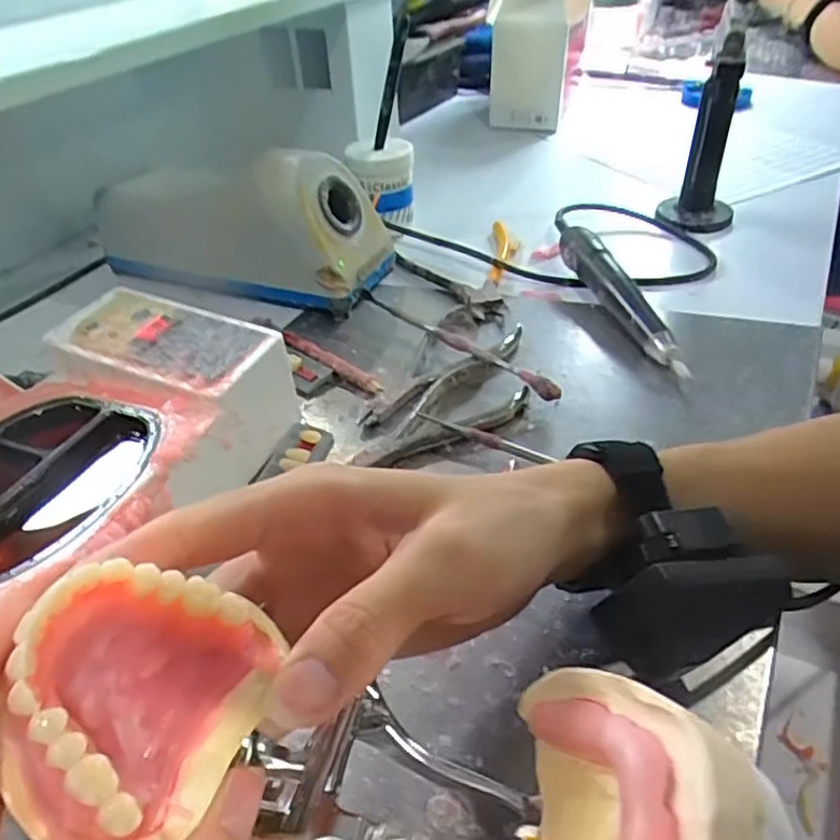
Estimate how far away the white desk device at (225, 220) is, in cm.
51.1
